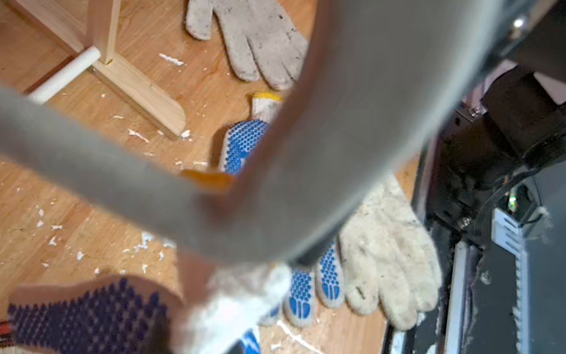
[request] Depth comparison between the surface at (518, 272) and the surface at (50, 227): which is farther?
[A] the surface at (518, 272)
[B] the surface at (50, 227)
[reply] A
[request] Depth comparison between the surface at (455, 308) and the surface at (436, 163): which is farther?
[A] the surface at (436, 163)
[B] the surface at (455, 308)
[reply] A
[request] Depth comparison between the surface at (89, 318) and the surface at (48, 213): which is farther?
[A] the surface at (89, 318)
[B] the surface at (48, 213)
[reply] B
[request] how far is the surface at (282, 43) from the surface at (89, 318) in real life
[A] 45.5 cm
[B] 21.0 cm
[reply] A
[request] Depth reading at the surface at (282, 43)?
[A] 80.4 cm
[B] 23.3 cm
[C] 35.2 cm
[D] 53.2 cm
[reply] D
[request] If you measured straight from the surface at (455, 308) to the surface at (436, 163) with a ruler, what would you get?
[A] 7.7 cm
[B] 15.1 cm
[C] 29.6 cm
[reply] B
